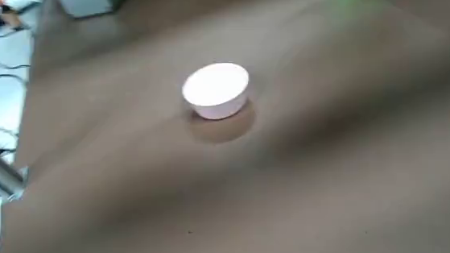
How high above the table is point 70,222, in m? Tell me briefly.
It's 0.000 m up.
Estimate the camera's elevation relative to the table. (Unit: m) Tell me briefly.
The camera is at 0.378 m.
